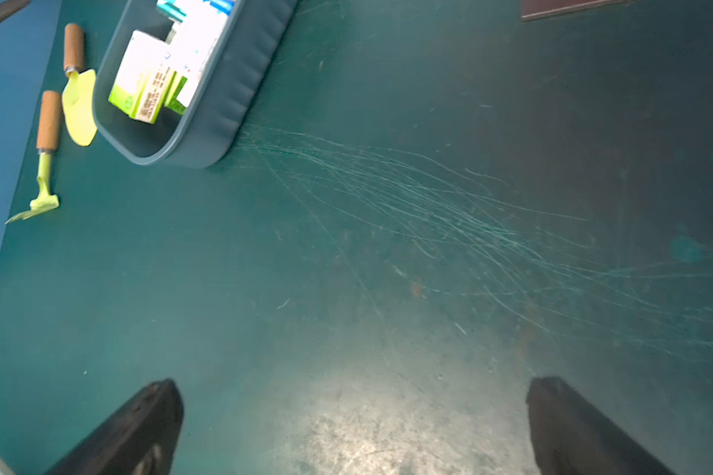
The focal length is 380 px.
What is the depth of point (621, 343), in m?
0.193
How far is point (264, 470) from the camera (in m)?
0.279
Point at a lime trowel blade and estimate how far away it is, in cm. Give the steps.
Location: (79, 88)
Endpoints: (78, 74), (80, 145)
Span in pixels = √((80 − 78)² + (145 − 74)²) = 71 px
Actual span ≈ 9.3 cm
Depth = focal length × actual span ÷ span in pixels = 380 × 9.3 ÷ 71 = 49.8 cm
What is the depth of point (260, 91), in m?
0.354
